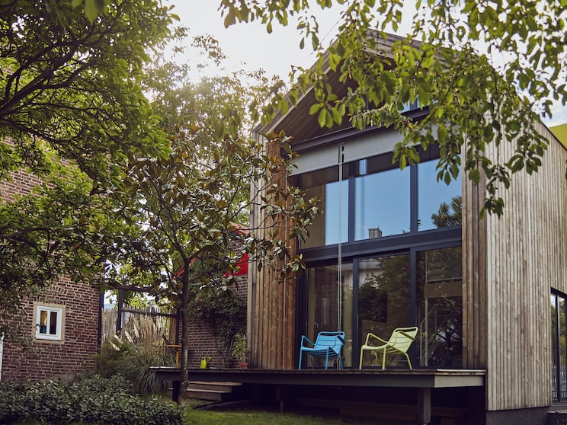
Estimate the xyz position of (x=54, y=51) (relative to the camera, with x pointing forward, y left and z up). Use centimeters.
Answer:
(760, 238, 168)

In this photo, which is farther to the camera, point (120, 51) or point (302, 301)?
point (302, 301)

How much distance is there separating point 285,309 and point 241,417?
2815 mm

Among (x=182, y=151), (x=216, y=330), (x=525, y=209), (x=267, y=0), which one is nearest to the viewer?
(x=267, y=0)

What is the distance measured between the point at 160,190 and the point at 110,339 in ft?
26.2

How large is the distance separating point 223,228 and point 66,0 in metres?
3.28

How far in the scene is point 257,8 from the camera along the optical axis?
538 centimetres

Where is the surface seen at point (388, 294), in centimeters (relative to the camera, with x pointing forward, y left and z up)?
(1096, -159, -125)

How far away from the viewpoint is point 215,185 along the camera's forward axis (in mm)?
8569

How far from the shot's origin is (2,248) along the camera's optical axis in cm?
968

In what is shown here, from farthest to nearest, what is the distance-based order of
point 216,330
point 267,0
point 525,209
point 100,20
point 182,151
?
point 216,330, point 525,209, point 182,151, point 100,20, point 267,0

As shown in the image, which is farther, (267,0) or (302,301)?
(302,301)

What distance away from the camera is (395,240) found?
35.8 ft

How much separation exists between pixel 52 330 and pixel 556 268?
34.9 feet

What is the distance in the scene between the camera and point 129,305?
18.8 metres

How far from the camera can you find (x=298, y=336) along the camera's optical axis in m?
12.1

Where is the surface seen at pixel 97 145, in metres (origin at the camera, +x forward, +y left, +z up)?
(8.31, 2.11, 0.77)

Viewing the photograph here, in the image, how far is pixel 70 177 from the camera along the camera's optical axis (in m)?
10.6

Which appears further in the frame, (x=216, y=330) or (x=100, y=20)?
(x=216, y=330)

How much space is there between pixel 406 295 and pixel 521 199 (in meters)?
2.23

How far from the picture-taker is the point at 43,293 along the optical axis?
42.7 ft

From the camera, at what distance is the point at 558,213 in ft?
39.6

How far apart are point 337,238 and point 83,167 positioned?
4.73 meters
